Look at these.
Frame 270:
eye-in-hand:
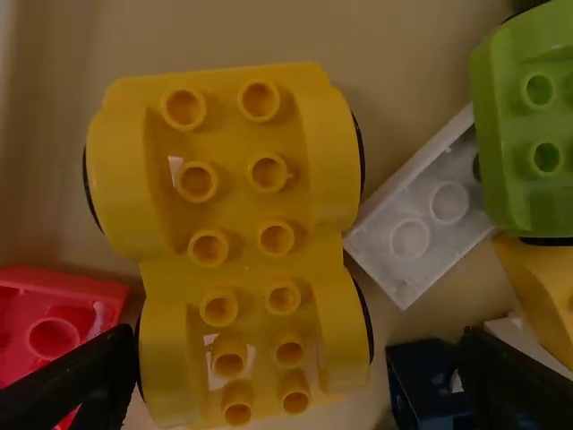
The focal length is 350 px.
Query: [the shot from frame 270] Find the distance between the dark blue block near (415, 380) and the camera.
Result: Roughly 111 mm from the viewpoint.
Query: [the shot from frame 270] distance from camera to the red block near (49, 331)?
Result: 91 mm or so.
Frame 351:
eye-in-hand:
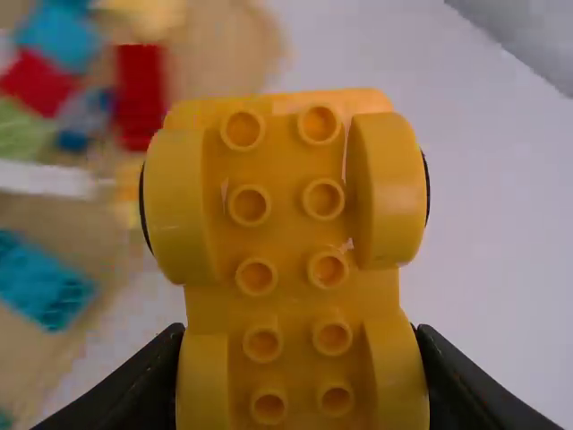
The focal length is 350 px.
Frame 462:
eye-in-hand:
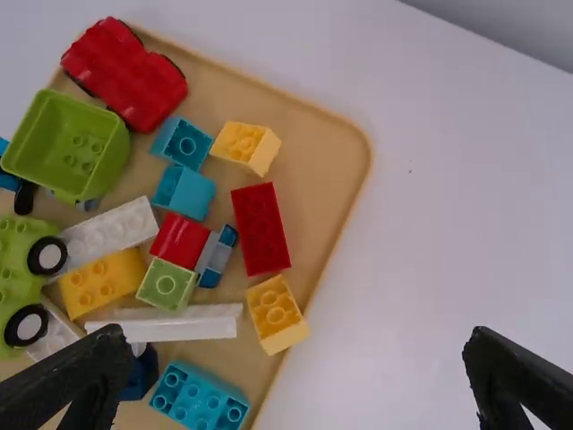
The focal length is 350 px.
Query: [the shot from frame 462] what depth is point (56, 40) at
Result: Roughly 303 mm from the viewpoint.
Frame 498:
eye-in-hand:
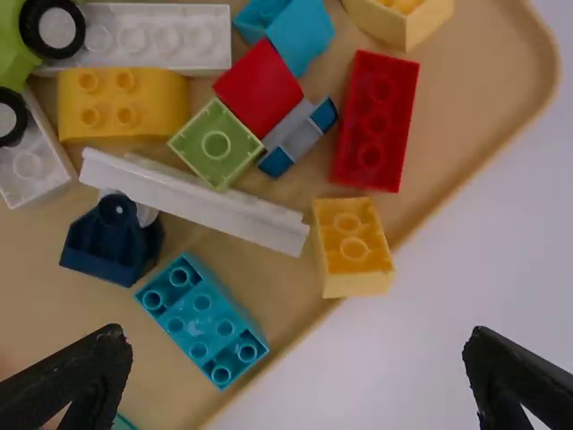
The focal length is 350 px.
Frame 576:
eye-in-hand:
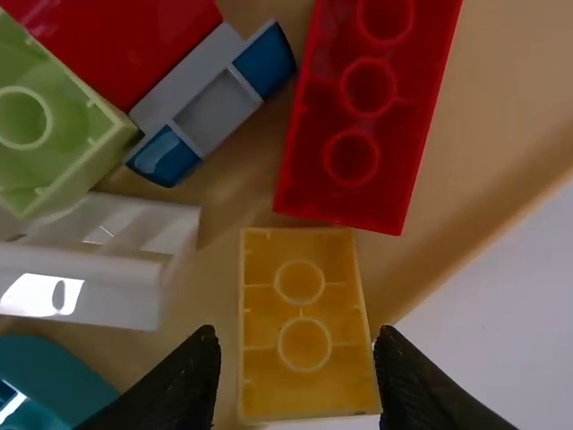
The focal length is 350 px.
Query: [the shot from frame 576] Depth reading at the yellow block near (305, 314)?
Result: Roughly 86 mm from the viewpoint.
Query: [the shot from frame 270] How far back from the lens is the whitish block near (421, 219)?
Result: It's roughly 101 mm from the lens.
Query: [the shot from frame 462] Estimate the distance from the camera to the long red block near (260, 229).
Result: The long red block near (260, 229) sits about 255 mm away.
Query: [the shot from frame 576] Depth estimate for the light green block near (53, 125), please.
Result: Looks like 75 mm.
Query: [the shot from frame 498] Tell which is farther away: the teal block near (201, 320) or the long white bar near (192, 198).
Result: It's the teal block.
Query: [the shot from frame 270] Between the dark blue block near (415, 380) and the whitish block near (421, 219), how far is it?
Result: I get 53 mm.
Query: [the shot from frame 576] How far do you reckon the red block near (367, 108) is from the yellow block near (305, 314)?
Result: Roughly 52 mm.
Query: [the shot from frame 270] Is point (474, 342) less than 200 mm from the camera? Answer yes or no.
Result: yes
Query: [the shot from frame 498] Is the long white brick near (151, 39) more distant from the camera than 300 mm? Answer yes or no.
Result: no
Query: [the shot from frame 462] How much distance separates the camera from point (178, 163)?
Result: 261 mm, roughly.
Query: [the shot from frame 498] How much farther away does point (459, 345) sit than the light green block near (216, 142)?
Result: Point (459, 345) is farther by 38 mm.
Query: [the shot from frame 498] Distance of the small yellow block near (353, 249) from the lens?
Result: That's 164 mm.
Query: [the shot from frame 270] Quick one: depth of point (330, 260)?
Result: Roughly 83 mm.
